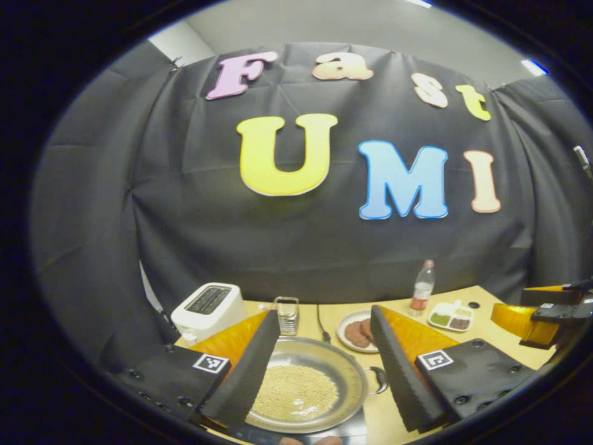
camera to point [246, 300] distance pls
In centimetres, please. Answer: Depth: 75.8 centimetres.
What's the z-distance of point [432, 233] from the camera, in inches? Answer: I'd say 25.0 inches.
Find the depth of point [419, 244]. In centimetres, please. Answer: Estimated at 64.9 centimetres.
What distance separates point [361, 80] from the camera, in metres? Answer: About 0.586 metres from the camera.
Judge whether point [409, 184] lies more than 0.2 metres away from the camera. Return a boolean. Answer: True
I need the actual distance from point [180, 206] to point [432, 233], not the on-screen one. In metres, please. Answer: Around 1.002 metres.
